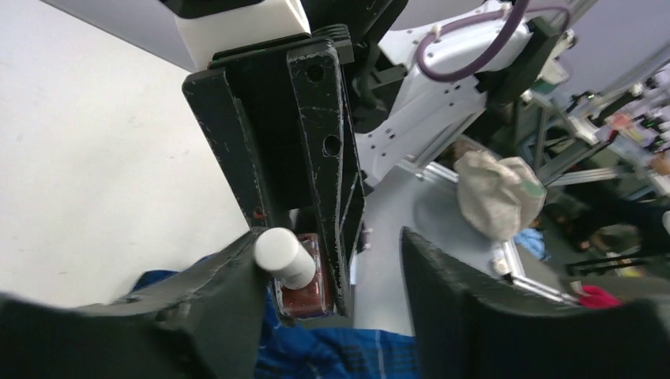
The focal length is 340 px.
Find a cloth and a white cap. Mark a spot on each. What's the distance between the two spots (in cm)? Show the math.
Cloth: at (324, 353), depth ≈ 34.3 cm
White cap: at (282, 257), depth ≈ 11.9 cm
Gap in the image plane ≈ 13.9 cm
Depth gap = 34.3 - 11.9 = 22.4 cm
Distance = sqrt(gap in the image plane^2 + depth gap^2) = sqrt(13.9^2 + 22.4^2) = 26.4 cm
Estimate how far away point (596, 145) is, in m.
1.955
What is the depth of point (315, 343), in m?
0.352
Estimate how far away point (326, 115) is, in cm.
15.7
